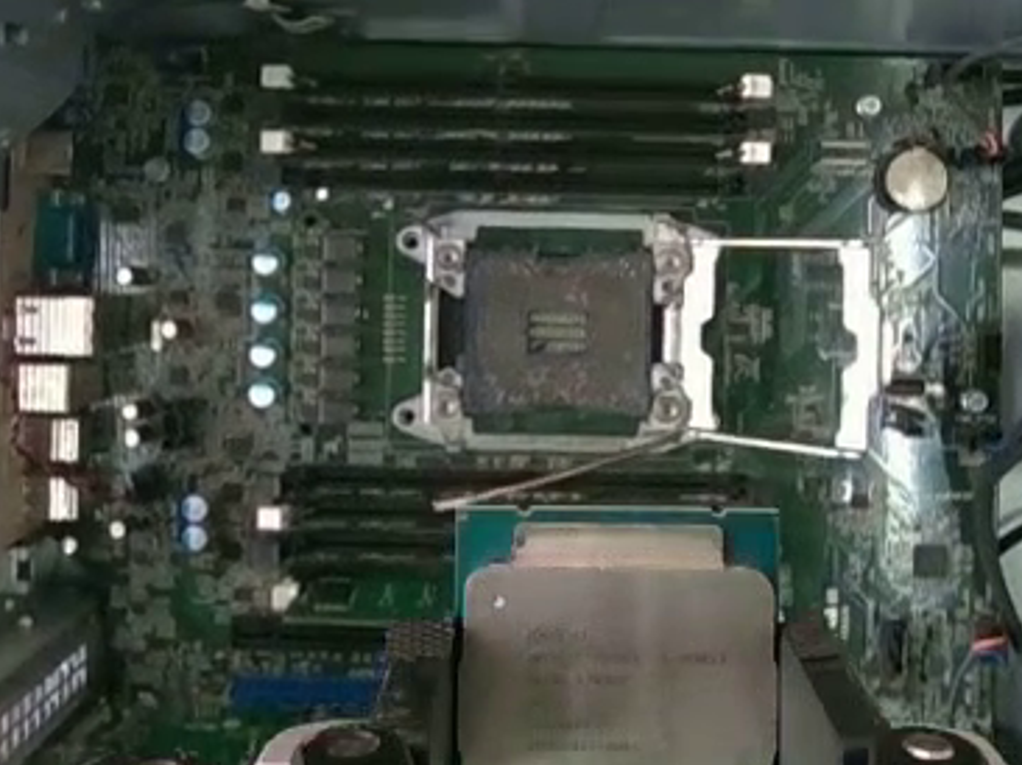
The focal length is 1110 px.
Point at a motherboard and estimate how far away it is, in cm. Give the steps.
Pixel: (403, 283)
Edges: (78, 417), (997, 358)
Span in pixels = √((997 - 78)² + (417 - 358)²) = 921 px
Physical span ≈ 29.0 cm
Distance from the camera = focal length × physical span / span in pixels = 1110 × 29.0 / 921 = 35.0 cm
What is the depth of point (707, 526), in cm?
16.2
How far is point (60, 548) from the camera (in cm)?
34.1
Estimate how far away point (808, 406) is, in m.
0.355
